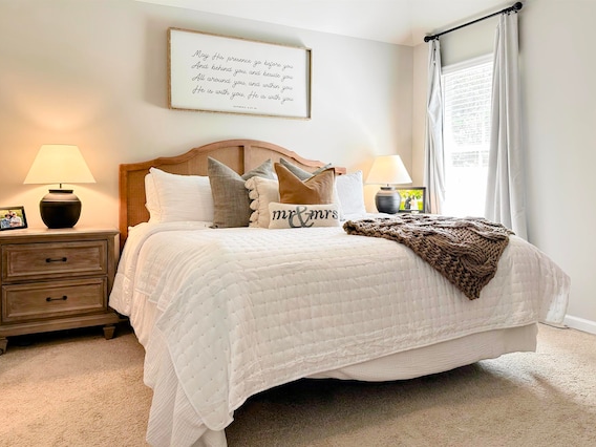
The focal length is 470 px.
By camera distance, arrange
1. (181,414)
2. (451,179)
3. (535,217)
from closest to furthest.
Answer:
(181,414) < (535,217) < (451,179)

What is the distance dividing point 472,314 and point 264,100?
252 cm

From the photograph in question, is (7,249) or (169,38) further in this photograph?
(169,38)

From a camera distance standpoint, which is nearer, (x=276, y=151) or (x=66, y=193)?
(x=66, y=193)

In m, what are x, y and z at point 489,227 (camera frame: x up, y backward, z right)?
(-0.02, -2.42, 0.99)

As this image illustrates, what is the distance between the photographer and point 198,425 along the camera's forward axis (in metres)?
1.51

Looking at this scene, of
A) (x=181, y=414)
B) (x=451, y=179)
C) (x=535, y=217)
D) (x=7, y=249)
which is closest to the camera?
(x=181, y=414)

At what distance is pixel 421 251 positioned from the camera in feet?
6.69

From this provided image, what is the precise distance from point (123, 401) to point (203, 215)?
1365mm

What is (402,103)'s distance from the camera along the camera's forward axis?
463cm

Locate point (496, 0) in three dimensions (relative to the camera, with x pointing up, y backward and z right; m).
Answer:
(1.72, -3.61, 1.54)

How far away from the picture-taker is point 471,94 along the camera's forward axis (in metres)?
4.02

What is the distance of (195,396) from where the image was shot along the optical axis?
150 centimetres

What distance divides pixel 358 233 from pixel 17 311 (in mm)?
2002

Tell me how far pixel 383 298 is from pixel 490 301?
0.60 metres

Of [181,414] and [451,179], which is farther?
[451,179]

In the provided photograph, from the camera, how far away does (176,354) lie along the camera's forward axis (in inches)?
61.6

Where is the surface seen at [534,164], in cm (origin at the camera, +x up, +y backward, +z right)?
(44, -342, 174)

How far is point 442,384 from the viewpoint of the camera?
2233 millimetres

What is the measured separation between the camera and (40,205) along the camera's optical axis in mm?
3003

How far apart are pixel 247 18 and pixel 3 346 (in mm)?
2877

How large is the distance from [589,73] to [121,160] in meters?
3.25

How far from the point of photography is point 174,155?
360cm
